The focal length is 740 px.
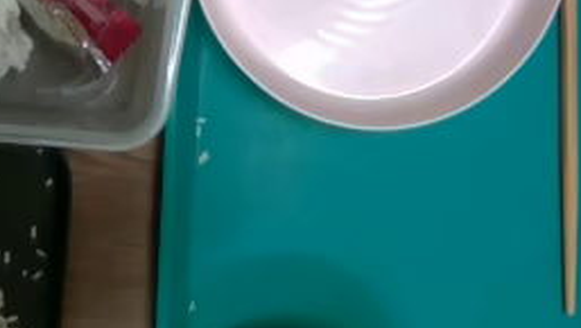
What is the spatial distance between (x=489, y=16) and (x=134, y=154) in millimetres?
194

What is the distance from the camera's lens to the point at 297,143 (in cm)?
38.2

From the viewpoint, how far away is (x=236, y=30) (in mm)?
358

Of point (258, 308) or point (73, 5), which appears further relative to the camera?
point (258, 308)

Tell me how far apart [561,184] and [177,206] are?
0.20m

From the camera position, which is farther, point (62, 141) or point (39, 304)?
point (39, 304)

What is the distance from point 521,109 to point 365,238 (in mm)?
105

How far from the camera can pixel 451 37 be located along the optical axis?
0.39 m

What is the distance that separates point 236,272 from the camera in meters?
0.38

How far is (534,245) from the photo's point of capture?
0.41 m

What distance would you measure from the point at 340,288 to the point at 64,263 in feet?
0.47

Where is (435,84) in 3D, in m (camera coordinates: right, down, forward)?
(0.072, -0.040, 0.390)

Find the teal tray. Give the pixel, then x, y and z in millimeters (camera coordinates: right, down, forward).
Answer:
[453,254], at (85, 48, 404)

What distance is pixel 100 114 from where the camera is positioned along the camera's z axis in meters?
0.35

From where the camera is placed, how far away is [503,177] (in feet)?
1.33

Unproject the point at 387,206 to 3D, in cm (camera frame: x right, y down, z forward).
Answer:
(4.9, 2.3, 39.4)

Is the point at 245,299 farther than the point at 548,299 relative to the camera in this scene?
No

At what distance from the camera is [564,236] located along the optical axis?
1.361 feet
